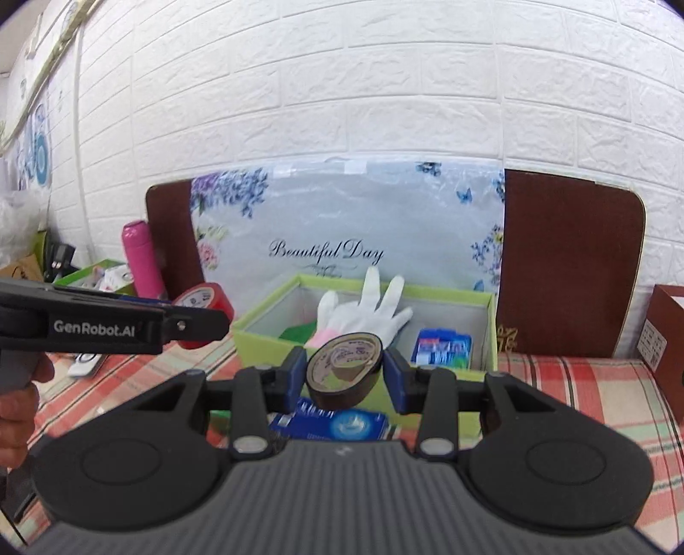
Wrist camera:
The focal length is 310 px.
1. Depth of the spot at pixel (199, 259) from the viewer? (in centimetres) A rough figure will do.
~54 centimetres.
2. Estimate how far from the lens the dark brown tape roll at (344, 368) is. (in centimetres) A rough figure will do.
~13 centimetres.
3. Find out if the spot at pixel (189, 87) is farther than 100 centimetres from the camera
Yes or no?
No.
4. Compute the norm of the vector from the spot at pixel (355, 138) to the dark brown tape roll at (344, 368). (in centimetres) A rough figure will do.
~34 centimetres.
